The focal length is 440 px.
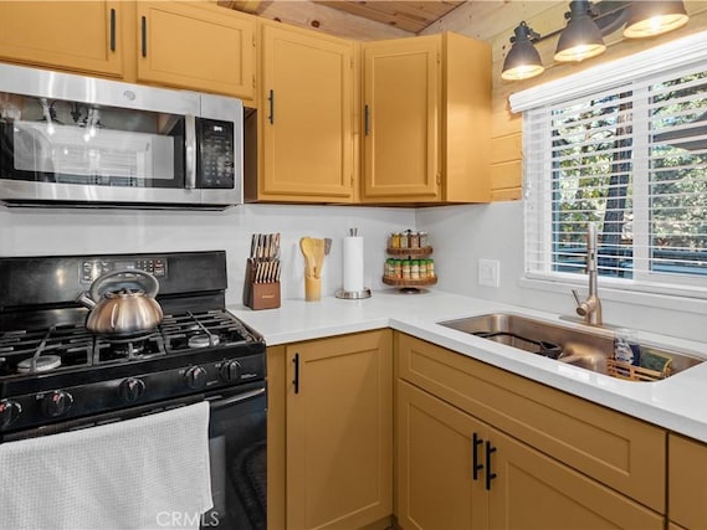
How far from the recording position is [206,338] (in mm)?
1398

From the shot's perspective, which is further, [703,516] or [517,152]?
[517,152]

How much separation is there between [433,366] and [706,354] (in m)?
0.79

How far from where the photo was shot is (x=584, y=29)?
1.30 meters

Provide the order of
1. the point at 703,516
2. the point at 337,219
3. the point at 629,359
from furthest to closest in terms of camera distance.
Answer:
1. the point at 337,219
2. the point at 629,359
3. the point at 703,516

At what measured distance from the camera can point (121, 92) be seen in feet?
4.88

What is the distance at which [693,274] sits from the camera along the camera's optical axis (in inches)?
55.0

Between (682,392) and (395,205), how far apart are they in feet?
5.15

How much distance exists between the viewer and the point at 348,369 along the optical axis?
5.36ft

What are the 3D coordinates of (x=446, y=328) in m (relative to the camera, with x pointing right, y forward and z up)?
(0.33, 1.55, -0.22)

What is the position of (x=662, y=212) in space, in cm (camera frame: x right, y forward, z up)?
(105, 147, 18)

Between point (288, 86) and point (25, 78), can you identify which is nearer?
point (25, 78)

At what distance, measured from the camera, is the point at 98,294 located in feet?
5.30

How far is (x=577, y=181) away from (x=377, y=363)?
1079 millimetres

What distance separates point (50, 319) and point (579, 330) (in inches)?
74.8

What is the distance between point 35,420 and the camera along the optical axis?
1112mm

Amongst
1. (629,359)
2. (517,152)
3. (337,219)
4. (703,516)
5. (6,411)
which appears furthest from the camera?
(337,219)

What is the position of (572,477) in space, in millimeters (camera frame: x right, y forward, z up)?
(528, 1053, -513)

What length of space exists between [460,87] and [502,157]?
1.18ft

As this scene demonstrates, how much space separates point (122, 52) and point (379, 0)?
4.23 feet

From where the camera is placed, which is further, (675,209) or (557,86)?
(557,86)

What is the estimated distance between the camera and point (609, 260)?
165 cm

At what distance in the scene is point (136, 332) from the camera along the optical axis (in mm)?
1436
